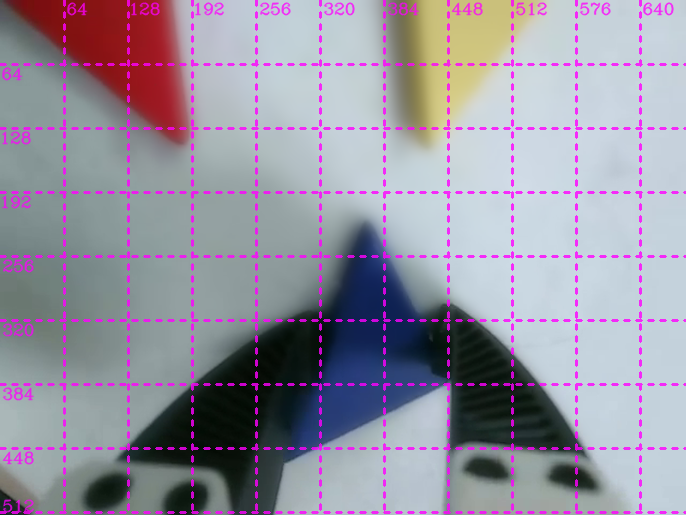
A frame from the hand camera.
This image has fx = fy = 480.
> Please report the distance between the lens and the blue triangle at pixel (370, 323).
4.9 in
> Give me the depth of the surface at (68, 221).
4.2 in
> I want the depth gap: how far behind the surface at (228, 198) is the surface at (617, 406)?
1.7 in
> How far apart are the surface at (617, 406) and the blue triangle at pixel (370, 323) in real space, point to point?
3.5 in
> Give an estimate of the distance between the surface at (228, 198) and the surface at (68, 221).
1.4 in
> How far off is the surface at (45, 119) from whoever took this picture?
3.9 in
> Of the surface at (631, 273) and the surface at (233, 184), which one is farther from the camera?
the surface at (631, 273)
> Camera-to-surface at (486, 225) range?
4.9 in
